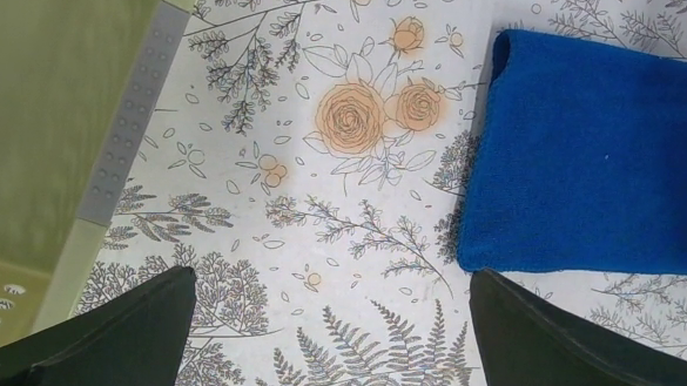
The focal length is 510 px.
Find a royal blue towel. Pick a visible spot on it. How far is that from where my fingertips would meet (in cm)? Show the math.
Where the fingertips would meet: pixel (331, 276), depth ≈ 14.9 cm
Royal blue towel: pixel (626, 178), depth ≈ 33.1 cm
Ahead = object depth - fingertip depth = 33.1 - 14.9 = 18.2 cm
Right of the fingertips ≈ 19.1 cm
Down from the fingertips ≈ -4.0 cm
Distance = sqrt(ahead^2 + right^2 + down^2) = sqrt(18.2^2 + 19.1^2 + (-4.0)^2) = 26.7 cm
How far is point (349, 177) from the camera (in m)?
0.28
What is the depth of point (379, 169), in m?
0.29
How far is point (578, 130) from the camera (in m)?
0.32
